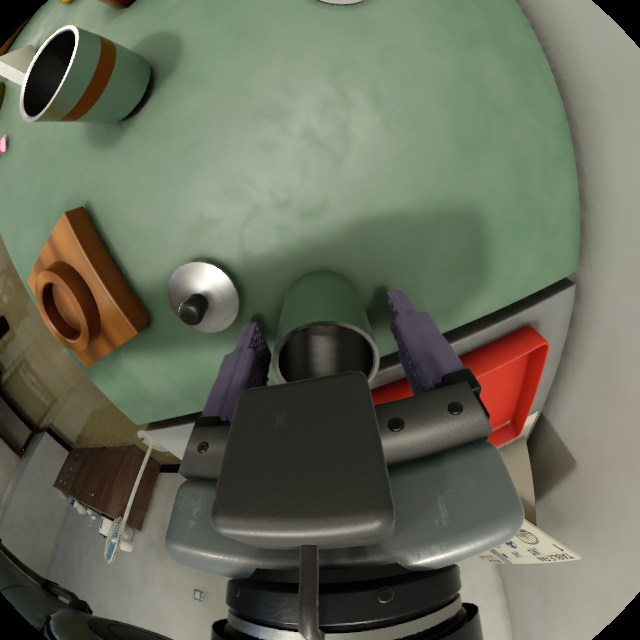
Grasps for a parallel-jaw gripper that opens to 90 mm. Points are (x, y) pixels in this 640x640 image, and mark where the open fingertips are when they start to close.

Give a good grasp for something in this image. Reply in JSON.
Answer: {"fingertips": [[57, 137], [114, 22]]}

